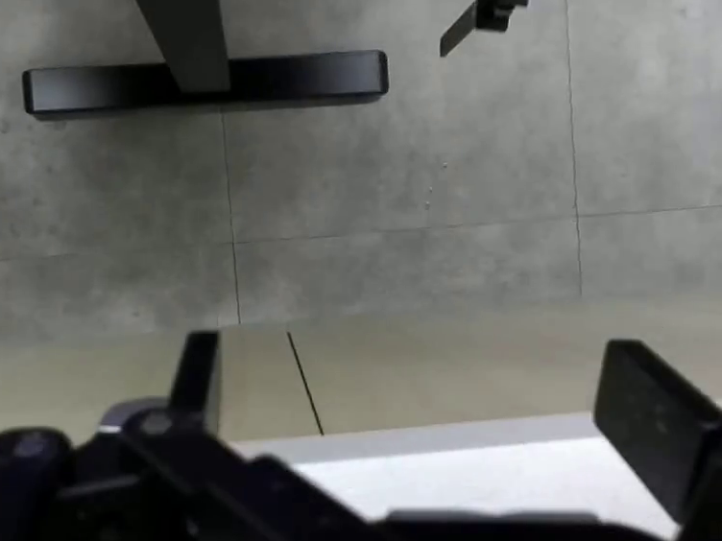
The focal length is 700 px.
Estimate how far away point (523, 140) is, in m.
1.238
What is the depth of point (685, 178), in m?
1.250
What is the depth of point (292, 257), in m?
1.231
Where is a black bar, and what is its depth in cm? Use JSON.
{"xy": [336, 77], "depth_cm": 118.5}
